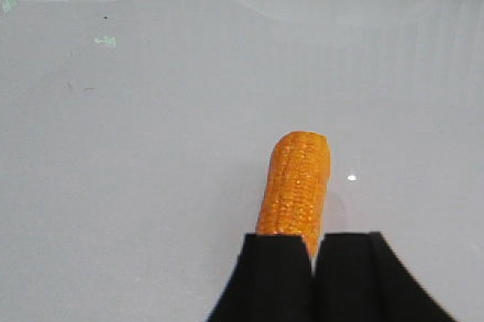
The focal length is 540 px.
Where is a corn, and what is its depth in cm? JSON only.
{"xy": [295, 184], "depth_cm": 34.3}
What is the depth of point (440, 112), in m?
0.523
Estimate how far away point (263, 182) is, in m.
0.418
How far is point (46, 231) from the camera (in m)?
0.365
